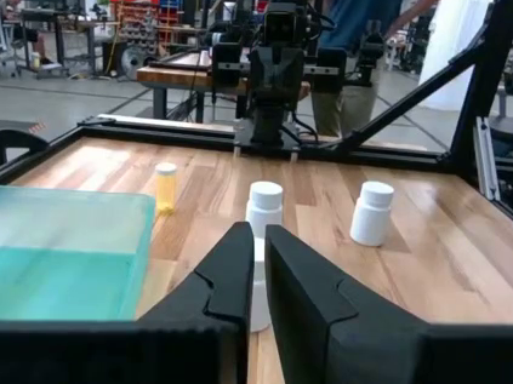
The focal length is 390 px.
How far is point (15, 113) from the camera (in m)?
3.791
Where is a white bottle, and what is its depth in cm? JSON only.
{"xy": [372, 205], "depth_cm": 46.0}
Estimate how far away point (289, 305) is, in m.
0.086
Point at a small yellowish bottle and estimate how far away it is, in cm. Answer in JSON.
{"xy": [165, 168], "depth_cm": 52.7}
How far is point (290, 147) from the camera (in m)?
0.751
